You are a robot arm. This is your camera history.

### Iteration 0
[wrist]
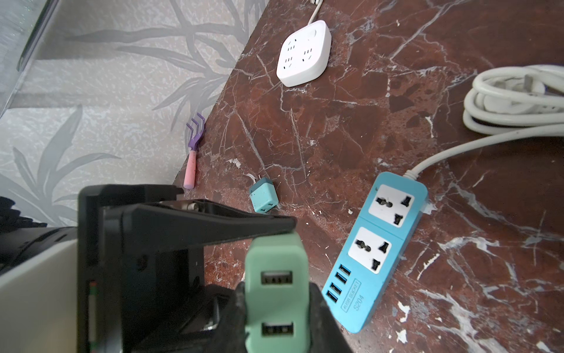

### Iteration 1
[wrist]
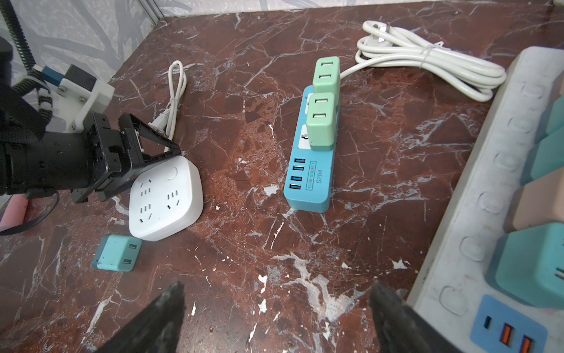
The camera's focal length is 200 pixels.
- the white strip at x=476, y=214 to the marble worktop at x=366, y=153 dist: 11.4 cm
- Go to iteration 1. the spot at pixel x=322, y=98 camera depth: 20.4 cm
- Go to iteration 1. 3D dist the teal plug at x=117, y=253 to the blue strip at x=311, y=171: 26.3 cm
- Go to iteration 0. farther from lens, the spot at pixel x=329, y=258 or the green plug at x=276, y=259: The spot at pixel x=329, y=258
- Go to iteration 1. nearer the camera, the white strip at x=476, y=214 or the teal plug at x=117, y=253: The white strip
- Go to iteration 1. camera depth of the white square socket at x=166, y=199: 26.7 cm
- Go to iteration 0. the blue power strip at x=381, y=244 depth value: 20.7 cm
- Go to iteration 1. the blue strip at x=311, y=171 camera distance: 22.5 cm
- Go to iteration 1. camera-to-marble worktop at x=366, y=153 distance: 24.9 cm
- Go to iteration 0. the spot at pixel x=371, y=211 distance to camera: 22.1 cm
